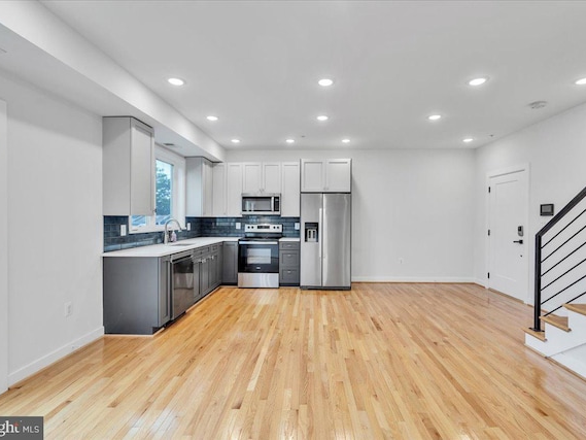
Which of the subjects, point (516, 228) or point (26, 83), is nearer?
point (26, 83)

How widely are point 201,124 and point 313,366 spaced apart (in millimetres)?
3592

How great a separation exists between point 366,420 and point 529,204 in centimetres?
409

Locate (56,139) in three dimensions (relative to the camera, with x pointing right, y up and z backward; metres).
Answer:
(-2.12, 0.72, -2.68)

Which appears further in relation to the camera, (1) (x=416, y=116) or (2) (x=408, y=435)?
(1) (x=416, y=116)

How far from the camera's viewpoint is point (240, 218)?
597cm

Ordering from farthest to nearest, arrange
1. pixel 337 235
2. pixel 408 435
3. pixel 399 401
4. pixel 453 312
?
1. pixel 337 235
2. pixel 453 312
3. pixel 399 401
4. pixel 408 435

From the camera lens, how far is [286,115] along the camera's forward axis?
12.9 ft

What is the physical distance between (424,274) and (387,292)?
119cm

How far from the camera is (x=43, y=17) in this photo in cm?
195

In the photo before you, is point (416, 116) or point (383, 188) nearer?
point (416, 116)

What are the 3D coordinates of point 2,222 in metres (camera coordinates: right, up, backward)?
(-2.13, -0.02, -2.21)

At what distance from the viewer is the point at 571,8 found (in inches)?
72.8

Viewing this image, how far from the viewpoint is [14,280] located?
232cm

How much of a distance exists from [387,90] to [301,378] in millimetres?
2937

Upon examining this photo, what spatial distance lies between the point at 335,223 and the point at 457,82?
2830 mm

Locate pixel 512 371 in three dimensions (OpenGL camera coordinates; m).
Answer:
(1.85, -1.27, -2.39)

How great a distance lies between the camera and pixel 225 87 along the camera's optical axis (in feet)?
10.1

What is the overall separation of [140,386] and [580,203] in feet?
15.9

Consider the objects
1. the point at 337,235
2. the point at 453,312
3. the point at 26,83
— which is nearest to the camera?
the point at 26,83

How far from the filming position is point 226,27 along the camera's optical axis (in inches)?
83.5

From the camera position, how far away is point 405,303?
14.3 ft

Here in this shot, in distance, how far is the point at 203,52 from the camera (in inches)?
96.3
